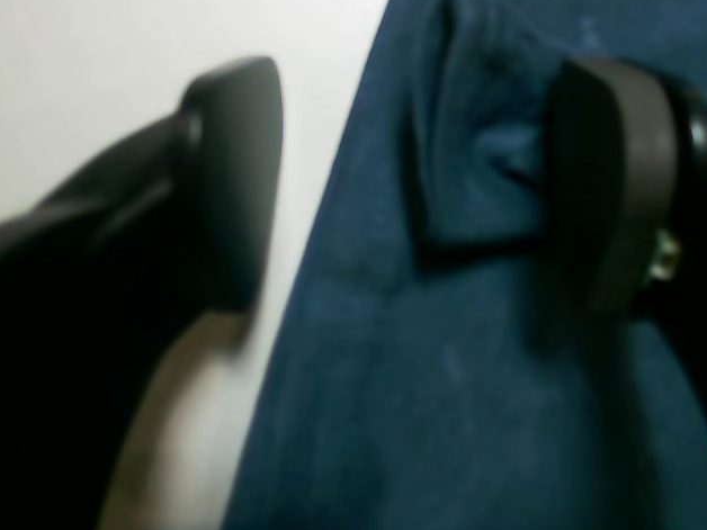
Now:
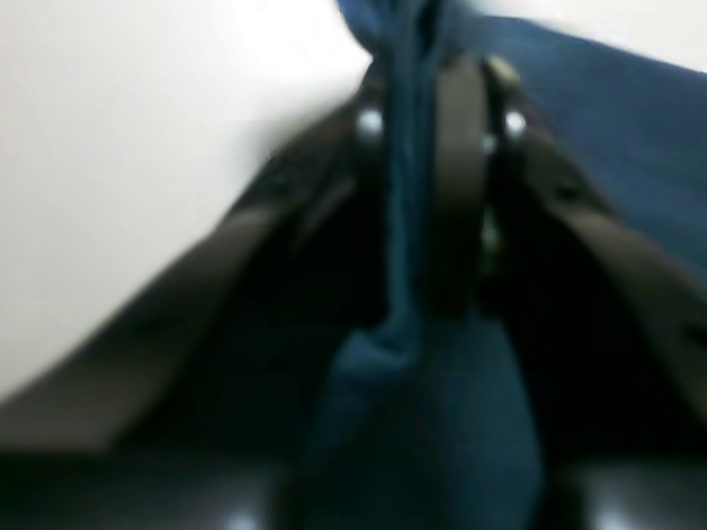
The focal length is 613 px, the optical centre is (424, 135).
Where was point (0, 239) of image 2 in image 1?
[224, 19]
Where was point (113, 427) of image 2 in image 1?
on the gripper
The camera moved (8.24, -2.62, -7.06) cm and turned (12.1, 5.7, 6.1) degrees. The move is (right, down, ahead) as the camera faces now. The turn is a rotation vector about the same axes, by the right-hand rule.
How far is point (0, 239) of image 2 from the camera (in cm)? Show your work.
Same point in image 1: (224, 19)
Lens distortion: small
With the camera's turn undone = (224, 19) rotated by (-12.1, -5.7, -6.1) degrees = (153, 173)
Parallax in x = 153 - 0 = 153 px
Pixels from centre = 153 - 424 = -271 px
Depth = (focal length * move right - pixels from centre * move ahead) / parallax = (613 * 8.24 - (-271) * (-7.06)) / 153 = (5051.12 - 1913.26) / 153 = 3137.86 / 153 = 20.5 cm
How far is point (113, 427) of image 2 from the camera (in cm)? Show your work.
Same point in image 1: it moves with the camera, so can't triangulate
Depth by eye ≈ 5.0 cm
